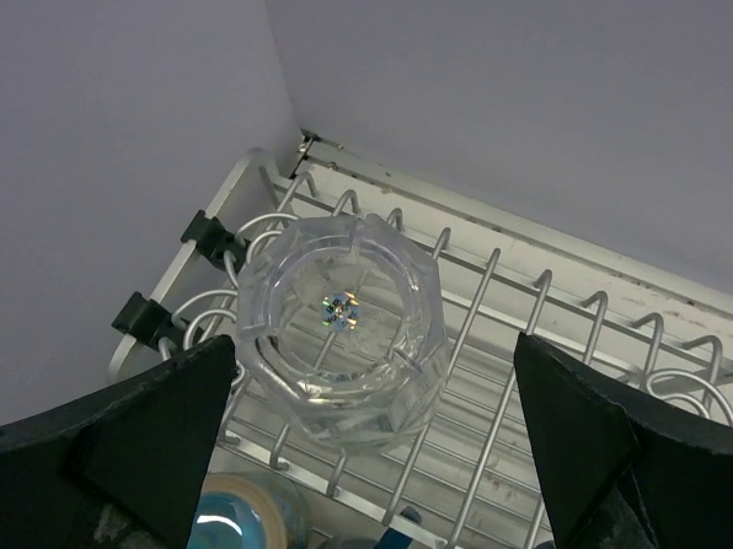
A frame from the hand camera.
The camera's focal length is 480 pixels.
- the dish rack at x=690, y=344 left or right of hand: right
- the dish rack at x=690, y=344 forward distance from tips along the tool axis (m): 0.07
